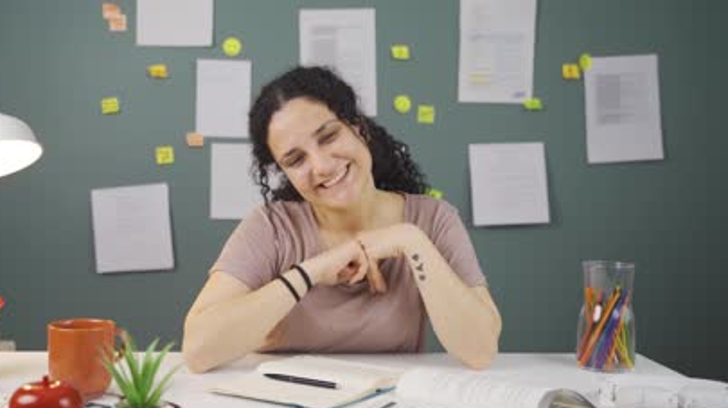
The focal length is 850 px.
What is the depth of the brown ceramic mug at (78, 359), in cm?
129.9
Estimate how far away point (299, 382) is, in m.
1.421
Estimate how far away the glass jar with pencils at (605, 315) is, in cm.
159.1
